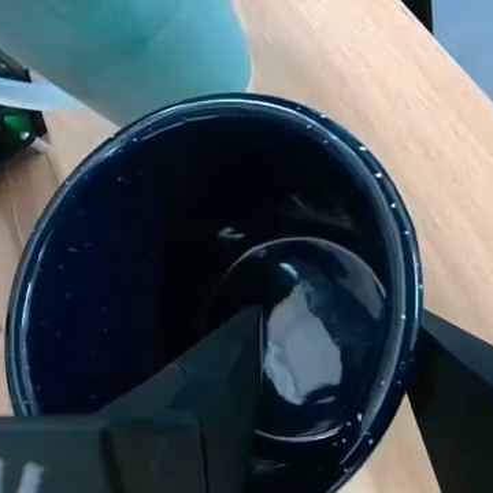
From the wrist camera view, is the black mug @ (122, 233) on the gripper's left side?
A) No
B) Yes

B

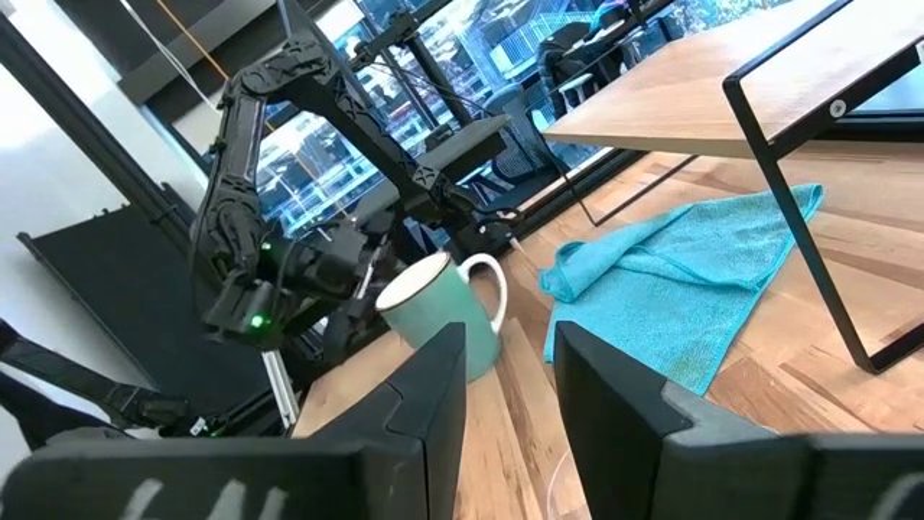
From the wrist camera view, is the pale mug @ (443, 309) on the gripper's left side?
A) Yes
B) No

A

